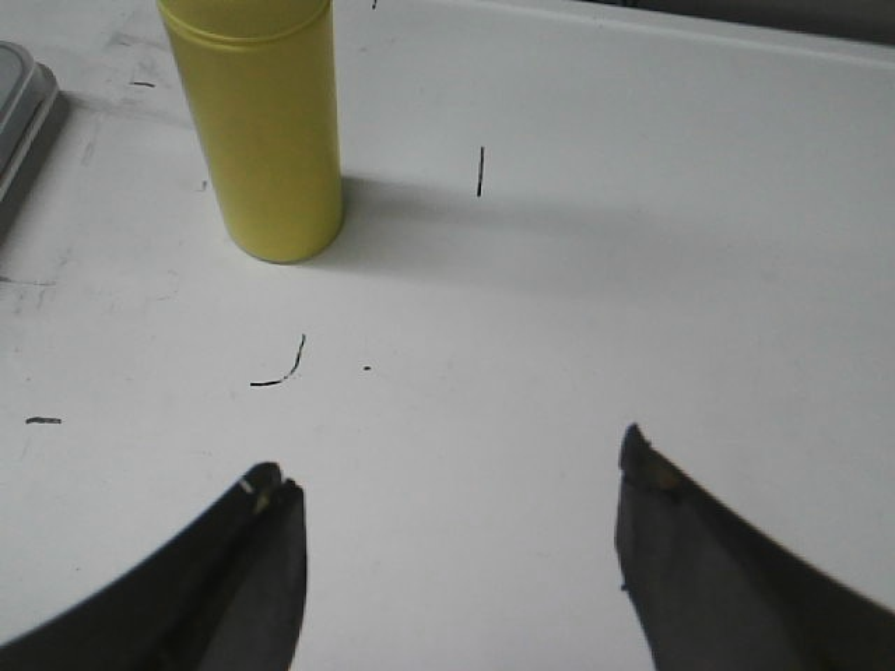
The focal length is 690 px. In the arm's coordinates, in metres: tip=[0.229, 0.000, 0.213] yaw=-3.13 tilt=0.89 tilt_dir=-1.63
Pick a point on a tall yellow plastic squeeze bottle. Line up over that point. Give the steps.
Tall yellow plastic squeeze bottle: pixel (255, 125)
Where the gripper would land: (422, 639)
Offset right in the image ≈ -0.071 m
Offset up in the image ≈ 0.177 m
Image right, in the arm's axes = (cos(yaw), sin(yaw)) = (cos(-3.13), sin(-3.13)) = (-1.000, -0.012)
Image up, in the arm's axes = (-sin(yaw), cos(yaw)) = (0.012, -1.000)
Move = offset right × image right + offset up × image up = -0.071 × (-1.000, -0.012) + 0.177 × (0.012, -1.000) = (0.073, -0.176) m
Goal = tip + move = (0.229, 0.000) + (0.073, -0.176) = (0.302, -0.176) m
Distance to move = √(0.073² + (-0.176)²) = 0.191 m
Lined up before the move (within 0.02 m)? 0.191 ≥ 0.02, so no
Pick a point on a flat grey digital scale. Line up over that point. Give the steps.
Flat grey digital scale: pixel (21, 119)
Where the gripper would land: (422, 639)
Offset right in the image ≈ -0.209 m
Offset up in the image ≈ 0.243 m
Image right, in the arm's axes = (cos(yaw), sin(yaw)) = (cos(-3.13), sin(-3.13)) = (-1.000, -0.012)
Image up, in the arm's axes = (-sin(yaw), cos(yaw)) = (0.012, -1.000)
Move = offset right × image right + offset up × image up = -0.209 × (-1.000, -0.012) + 0.243 × (0.012, -1.000) = (0.212, -0.240) m
Goal = tip + move = (0.229, 0.000) + (0.212, -0.240) = (0.441, -0.240) m
Distance to move = √(0.212² + (-0.240)²) = 0.320 m
Lined up before the move (within 0.02 m)? 0.320 ≥ 0.02, so no
